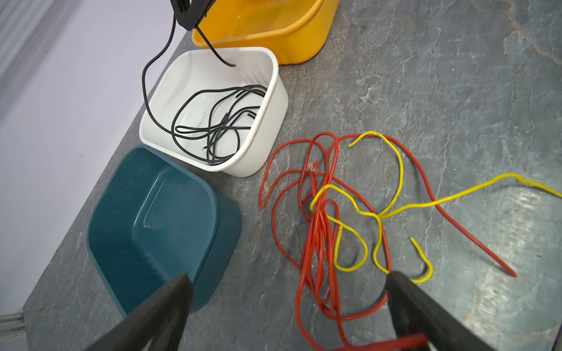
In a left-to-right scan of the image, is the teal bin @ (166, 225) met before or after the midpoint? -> before
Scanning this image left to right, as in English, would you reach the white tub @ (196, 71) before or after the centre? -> before
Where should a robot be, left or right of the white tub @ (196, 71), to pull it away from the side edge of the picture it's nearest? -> right
